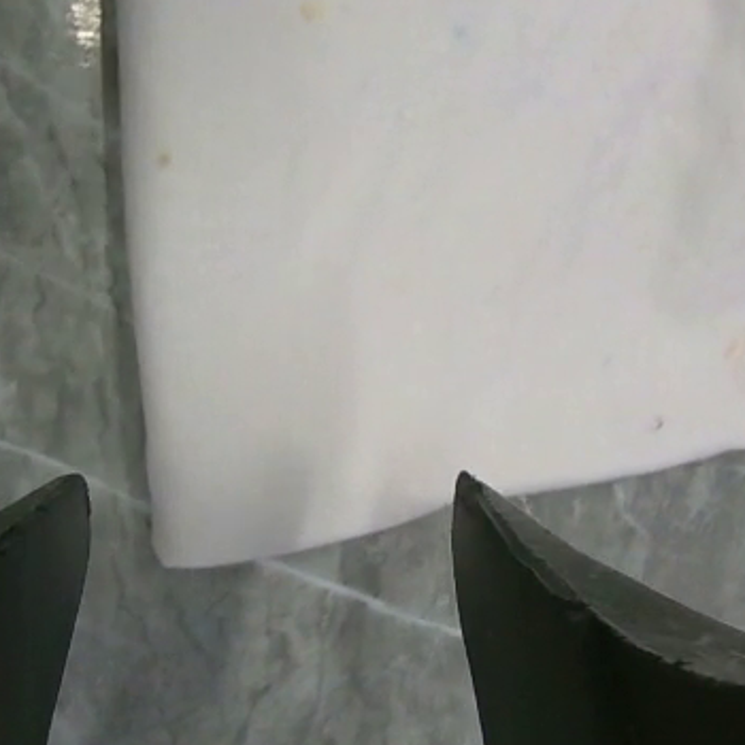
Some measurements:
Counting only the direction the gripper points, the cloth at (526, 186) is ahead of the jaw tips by 0.097 meters.
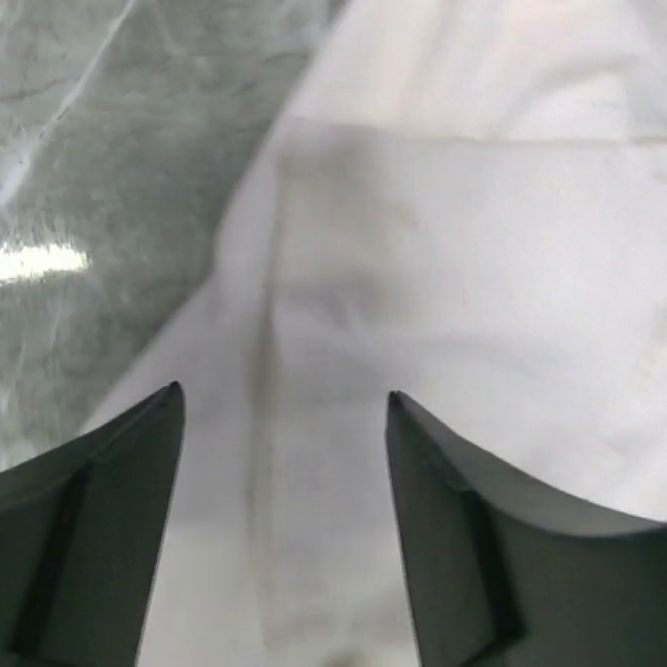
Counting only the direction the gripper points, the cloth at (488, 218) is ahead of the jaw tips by 0.091 meters.
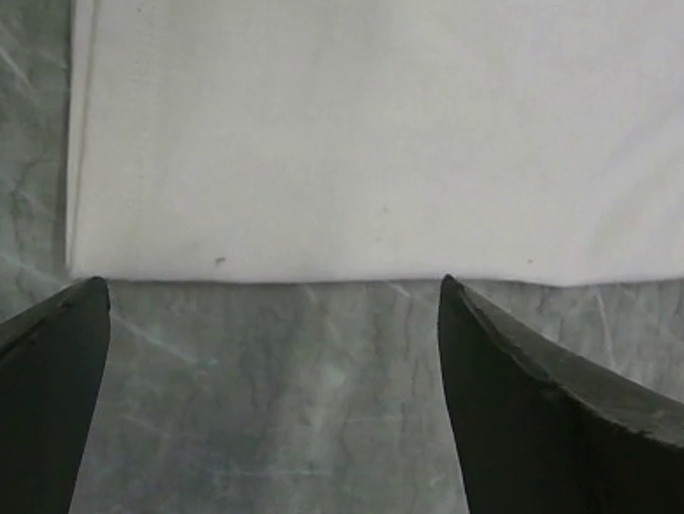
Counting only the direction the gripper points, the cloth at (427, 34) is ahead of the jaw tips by 0.085 meters.
